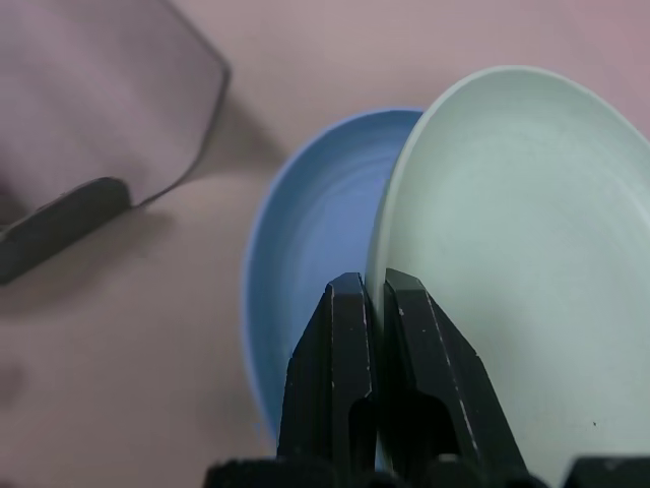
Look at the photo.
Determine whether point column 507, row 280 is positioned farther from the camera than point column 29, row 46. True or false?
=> false
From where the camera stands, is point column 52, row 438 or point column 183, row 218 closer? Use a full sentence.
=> Between point column 52, row 438 and point column 183, row 218, the one that comes first in depth is point column 52, row 438.
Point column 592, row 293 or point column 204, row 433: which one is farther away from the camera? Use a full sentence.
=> Of point column 592, row 293 and point column 204, row 433, the more distant from the viewpoint is point column 592, row 293.
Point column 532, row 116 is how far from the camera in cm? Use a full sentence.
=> The estimated depth of point column 532, row 116 from the camera is 15.6 centimetres.
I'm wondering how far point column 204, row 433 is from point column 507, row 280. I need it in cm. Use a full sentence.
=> Point column 204, row 433 lies at a distance from point column 507, row 280 of about 12.0 centimetres.
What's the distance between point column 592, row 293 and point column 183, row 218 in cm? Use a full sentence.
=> The distance of point column 592, row 293 from point column 183, row 218 is about 17.4 centimetres.
